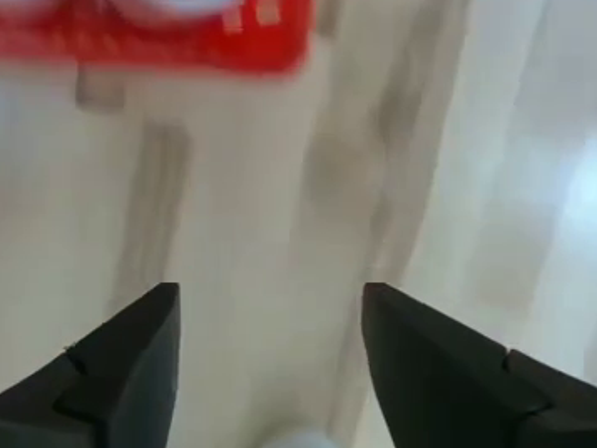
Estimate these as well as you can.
the point at 270,385 or the point at 72,308 nearer to camera

The point at 72,308, it seems.

the point at 355,132 or the point at 19,176 nearer to camera

The point at 19,176, it seems.

the point at 530,45 or the point at 194,74 nearer to camera

The point at 194,74, it seems.

From the camera, how far is the point at 251,286? A rough figure will do.

0.22 m or so.

